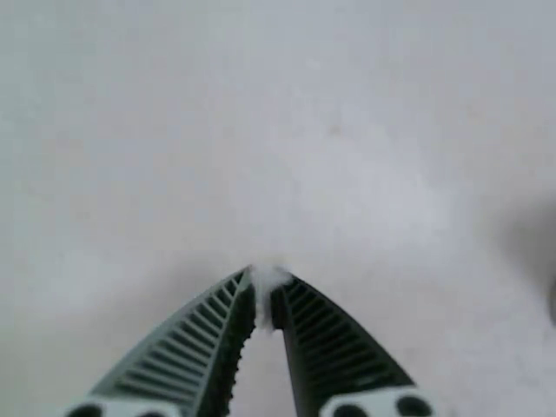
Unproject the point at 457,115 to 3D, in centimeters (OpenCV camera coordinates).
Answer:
(6.2, -2.9, 13.1)

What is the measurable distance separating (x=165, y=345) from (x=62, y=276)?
0.06 metres

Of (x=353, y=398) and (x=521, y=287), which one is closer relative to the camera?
(x=353, y=398)

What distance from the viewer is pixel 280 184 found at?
0.13 m

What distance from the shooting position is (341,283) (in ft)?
0.45

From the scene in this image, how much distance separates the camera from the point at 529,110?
131mm

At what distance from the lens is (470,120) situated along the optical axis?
131 mm

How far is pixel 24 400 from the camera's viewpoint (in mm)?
139

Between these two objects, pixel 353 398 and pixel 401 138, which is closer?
pixel 353 398

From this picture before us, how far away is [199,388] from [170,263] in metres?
0.06

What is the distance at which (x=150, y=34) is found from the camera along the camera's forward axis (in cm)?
12.5

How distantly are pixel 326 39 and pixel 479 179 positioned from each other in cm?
7.0

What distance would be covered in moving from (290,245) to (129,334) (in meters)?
0.06

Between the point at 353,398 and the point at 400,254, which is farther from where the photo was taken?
the point at 400,254

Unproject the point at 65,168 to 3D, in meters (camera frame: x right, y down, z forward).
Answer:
(-0.066, -0.012, 0.129)

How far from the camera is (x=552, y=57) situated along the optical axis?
0.13 m

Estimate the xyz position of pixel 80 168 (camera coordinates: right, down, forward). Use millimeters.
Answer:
(-62, -12, 130)

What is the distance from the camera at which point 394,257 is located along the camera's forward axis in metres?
0.14

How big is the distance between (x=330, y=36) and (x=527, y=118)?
71 mm

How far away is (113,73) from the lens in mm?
126

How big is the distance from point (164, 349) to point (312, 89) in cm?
8.9
